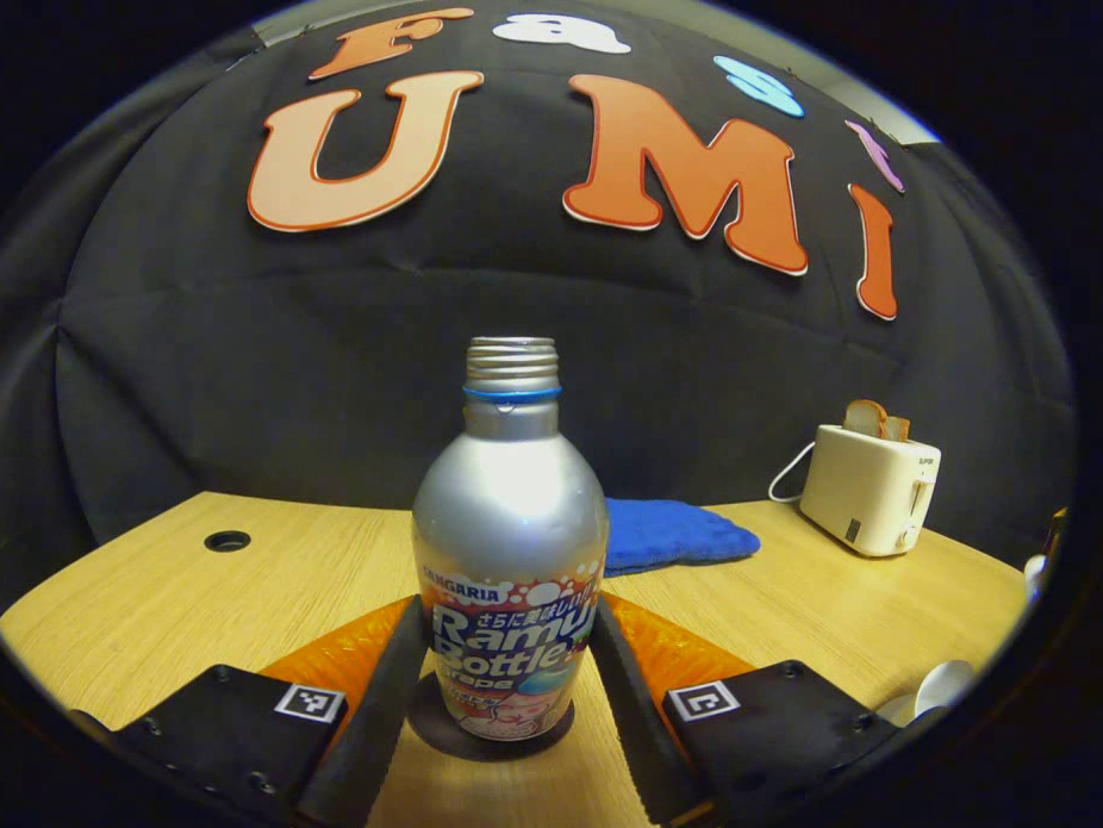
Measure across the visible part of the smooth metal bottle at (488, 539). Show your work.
Physical size: about 5.4 cm
Opposite edges: (412, 539), (608, 539)
Apparent size = 608 - 412 = 196 px
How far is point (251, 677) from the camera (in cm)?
6.1
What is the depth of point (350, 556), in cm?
31.6
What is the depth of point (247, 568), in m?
0.267
